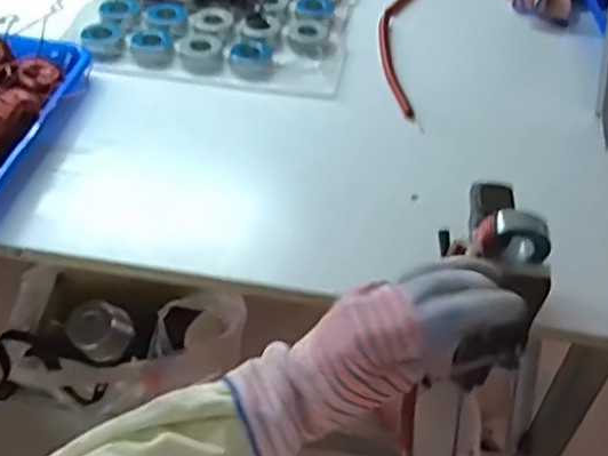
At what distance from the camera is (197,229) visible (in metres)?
0.776

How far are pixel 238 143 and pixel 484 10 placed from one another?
353 millimetres

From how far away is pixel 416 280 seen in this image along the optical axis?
36.8cm

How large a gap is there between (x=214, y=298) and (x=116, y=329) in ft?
0.492

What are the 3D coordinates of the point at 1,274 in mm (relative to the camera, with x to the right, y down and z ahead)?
(-603, 96, 1471)

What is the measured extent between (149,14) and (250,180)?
228 mm

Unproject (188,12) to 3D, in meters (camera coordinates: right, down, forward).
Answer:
(-0.130, -0.244, 0.833)

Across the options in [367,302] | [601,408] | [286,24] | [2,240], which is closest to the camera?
[367,302]

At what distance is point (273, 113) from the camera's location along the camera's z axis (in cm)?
76.5

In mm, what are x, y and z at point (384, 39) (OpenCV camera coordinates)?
(94, -216, 826)

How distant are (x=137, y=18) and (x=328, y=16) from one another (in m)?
0.215

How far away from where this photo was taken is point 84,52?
0.750m

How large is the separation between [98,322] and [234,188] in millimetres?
373

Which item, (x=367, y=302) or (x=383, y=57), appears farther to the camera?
(x=383, y=57)

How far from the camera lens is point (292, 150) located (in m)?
0.764

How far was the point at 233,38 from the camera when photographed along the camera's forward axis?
80.6cm

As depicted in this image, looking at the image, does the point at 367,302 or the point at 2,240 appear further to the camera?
the point at 2,240

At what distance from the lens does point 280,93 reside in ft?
2.505

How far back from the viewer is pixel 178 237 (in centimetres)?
77.9

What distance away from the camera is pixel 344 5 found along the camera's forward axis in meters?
0.871

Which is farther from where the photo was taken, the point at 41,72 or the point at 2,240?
the point at 41,72

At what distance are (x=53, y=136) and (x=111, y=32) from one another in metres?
0.170

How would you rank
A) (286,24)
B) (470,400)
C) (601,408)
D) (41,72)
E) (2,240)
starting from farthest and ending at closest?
(601,408)
(470,400)
(286,24)
(41,72)
(2,240)
